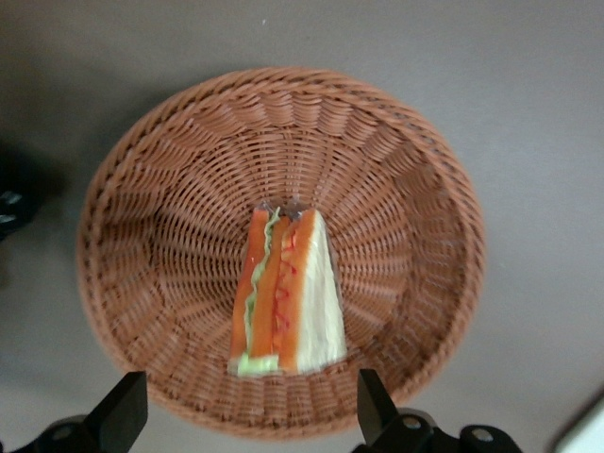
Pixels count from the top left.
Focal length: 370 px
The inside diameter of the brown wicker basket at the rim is 264 millimeters.
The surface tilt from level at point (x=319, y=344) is 67 degrees.
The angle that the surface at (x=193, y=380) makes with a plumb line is 47 degrees.
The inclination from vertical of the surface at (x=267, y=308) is 41 degrees.
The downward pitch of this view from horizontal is 74 degrees.
